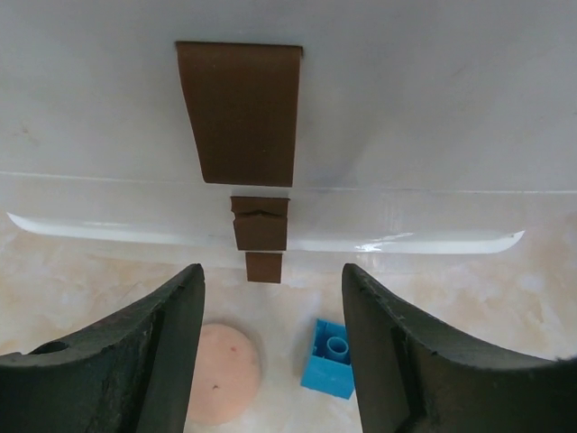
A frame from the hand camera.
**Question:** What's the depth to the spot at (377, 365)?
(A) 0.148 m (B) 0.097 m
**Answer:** B

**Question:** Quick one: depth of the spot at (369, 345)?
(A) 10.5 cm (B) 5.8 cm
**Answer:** A

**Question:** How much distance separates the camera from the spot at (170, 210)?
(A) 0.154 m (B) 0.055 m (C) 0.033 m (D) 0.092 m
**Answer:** A

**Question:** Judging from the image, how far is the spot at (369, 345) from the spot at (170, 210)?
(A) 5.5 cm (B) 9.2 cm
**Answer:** B

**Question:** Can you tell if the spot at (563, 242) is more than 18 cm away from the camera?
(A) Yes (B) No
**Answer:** A

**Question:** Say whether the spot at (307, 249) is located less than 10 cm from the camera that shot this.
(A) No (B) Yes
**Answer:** A

